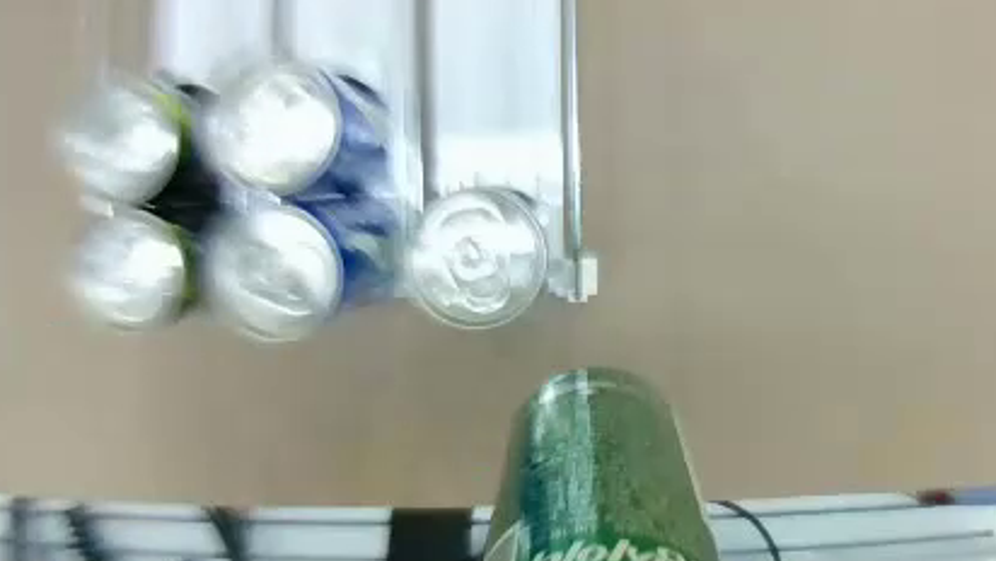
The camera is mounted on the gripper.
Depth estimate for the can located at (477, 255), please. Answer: 31 cm.
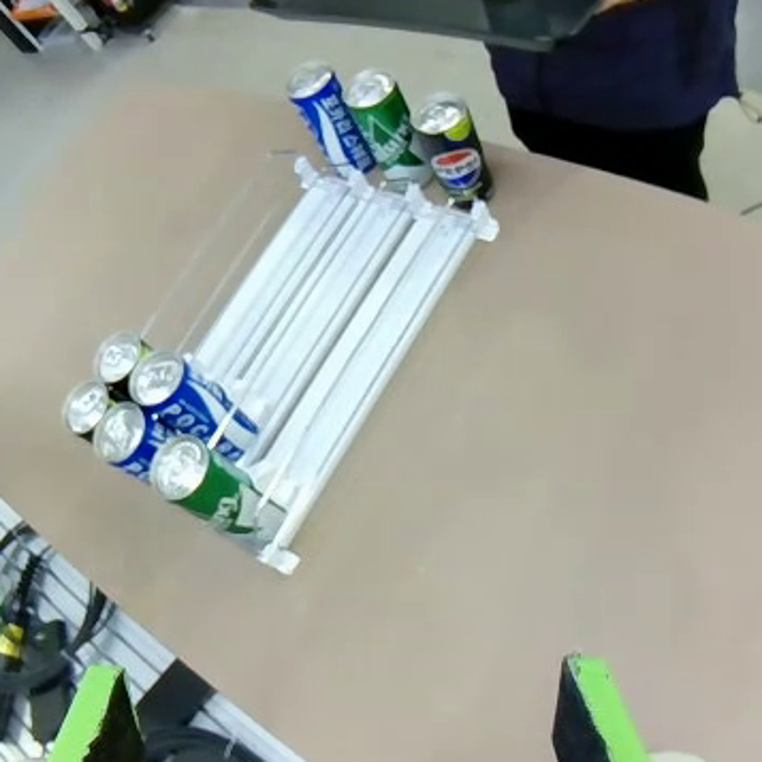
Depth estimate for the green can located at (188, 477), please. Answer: 56 cm.
